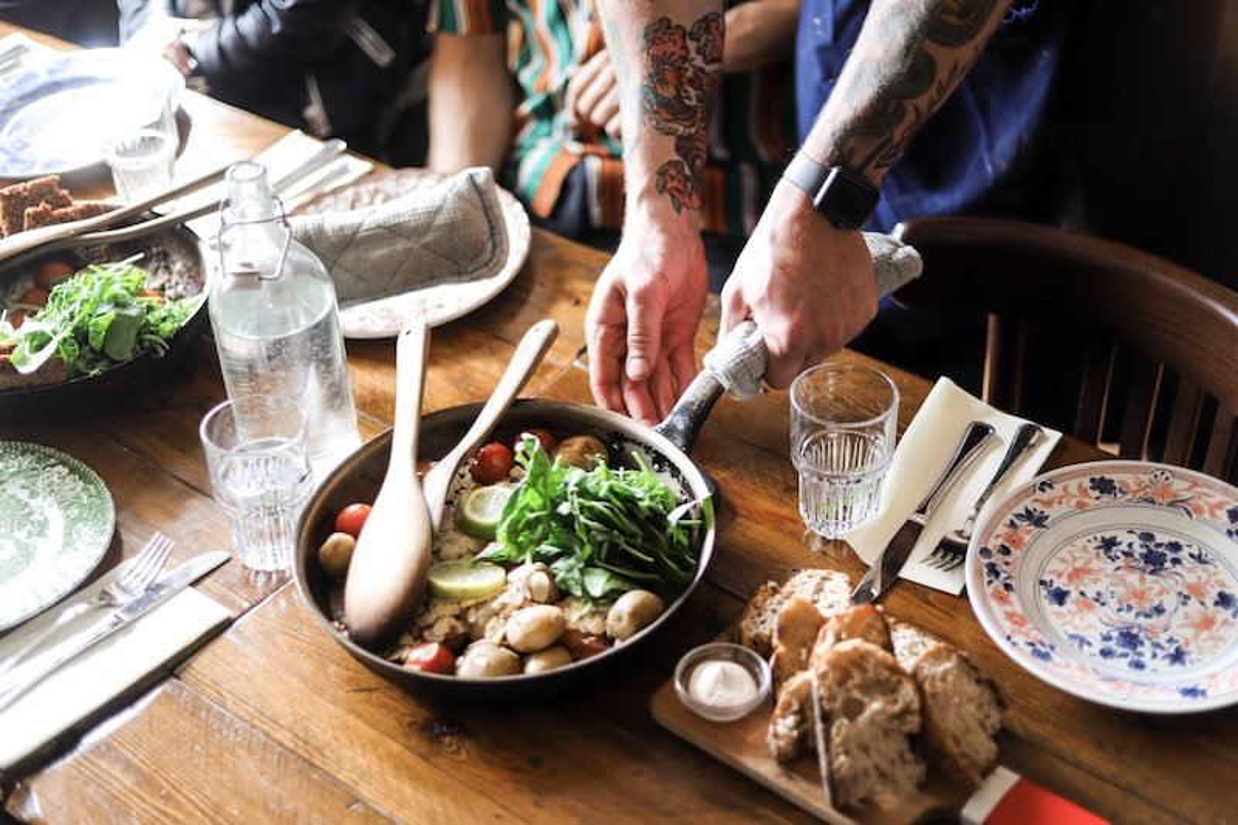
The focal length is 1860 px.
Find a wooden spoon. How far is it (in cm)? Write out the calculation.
Position in the image: (393, 517)
Edge pixels: (378, 647), (418, 319)
Size in pixels = √((418 - 378)² + (647 - 319)²) = 330 px
Real size ≈ 21.6 cm
Depth = focal length × real size / size in pixels = 1860 × 21.6 / 330 = 121.7 cm
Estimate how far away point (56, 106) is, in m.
1.914
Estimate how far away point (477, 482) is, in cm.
133.1
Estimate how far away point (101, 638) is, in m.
1.244
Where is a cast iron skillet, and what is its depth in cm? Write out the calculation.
Position in the image: (519, 418)
Edge pixels: (308, 601), (695, 465)
Size in pixels = √((695 - 308)² + (601 - 465)²) = 410 px
Real size ≈ 28.7 cm
Depth = focal length × real size / size in pixels = 1860 × 28.7 / 410 = 130.2 cm
